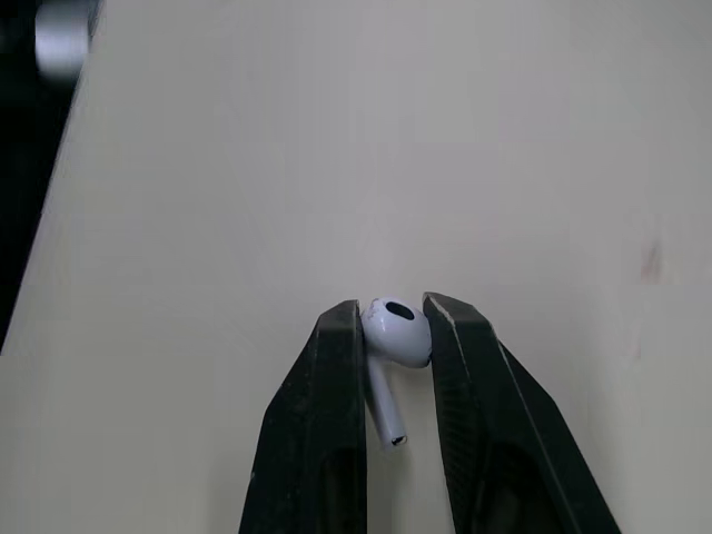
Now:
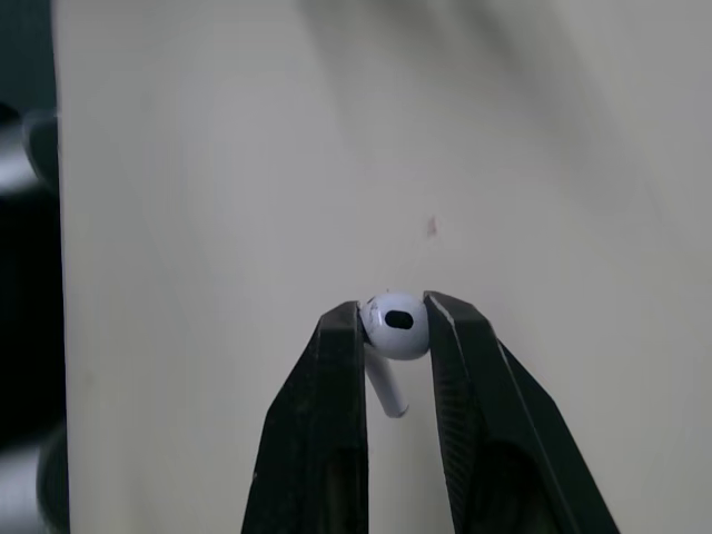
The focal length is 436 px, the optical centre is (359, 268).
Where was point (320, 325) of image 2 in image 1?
on the gripper
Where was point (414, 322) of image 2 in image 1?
moved
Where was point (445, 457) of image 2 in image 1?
on the gripper
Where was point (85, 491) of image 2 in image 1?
out of view
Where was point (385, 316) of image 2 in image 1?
moved
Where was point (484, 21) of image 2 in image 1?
out of view
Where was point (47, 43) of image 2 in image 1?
out of view
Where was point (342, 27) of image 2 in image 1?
out of view
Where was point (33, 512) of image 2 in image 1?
out of view
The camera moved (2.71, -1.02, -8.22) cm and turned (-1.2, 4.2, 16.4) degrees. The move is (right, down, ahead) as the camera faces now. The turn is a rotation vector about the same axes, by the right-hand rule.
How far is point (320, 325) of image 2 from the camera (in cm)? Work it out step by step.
Match in image 1: it moves with the camera, so can't triangulate
Depth by eye ≈ 8.1 cm
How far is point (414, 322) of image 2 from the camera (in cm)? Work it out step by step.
Match in image 1: it moved, so can't triangulate
Depth by eye ≈ 9.1 cm
